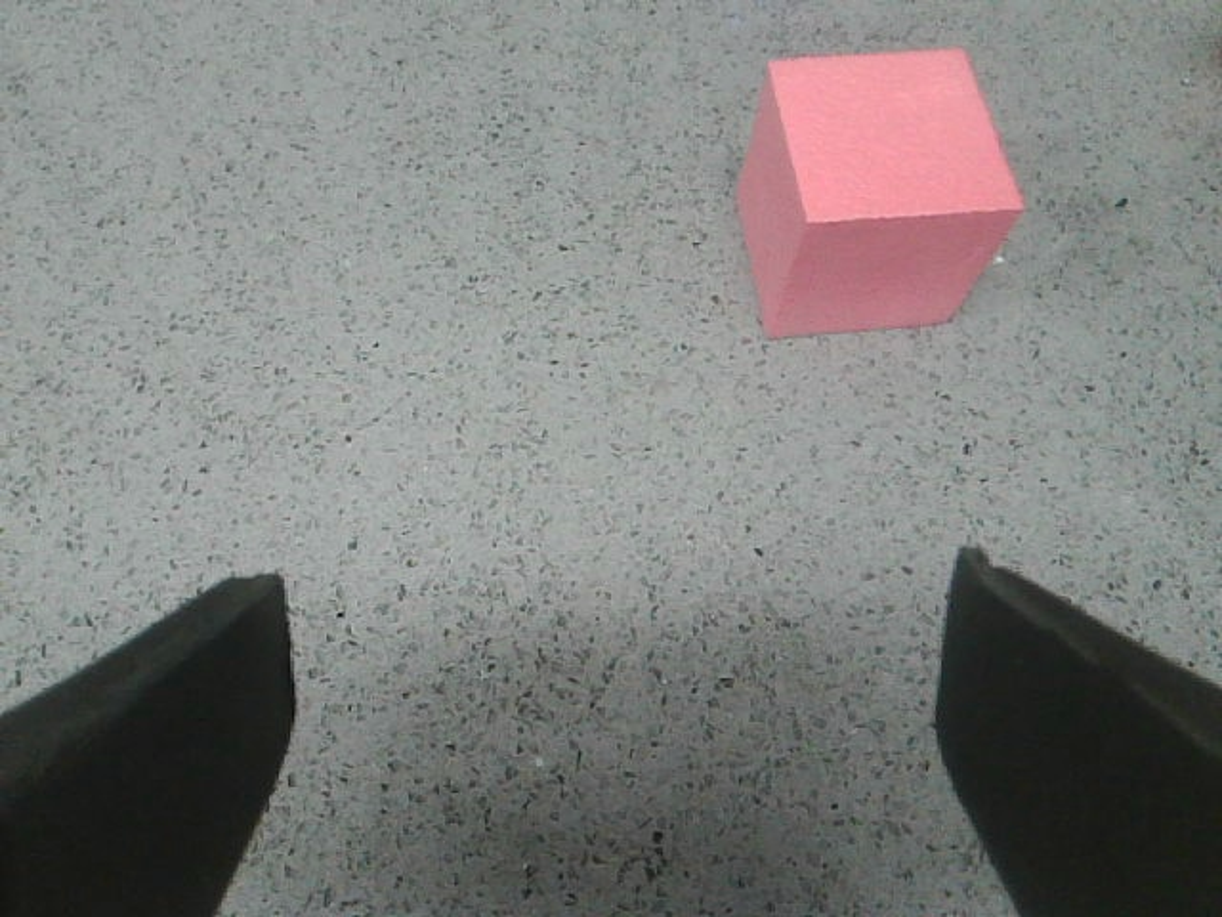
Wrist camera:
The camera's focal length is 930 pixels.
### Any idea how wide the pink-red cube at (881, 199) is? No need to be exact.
Around 8 centimeters, I'd say.

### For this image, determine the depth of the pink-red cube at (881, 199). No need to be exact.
About 25 centimeters from the camera.

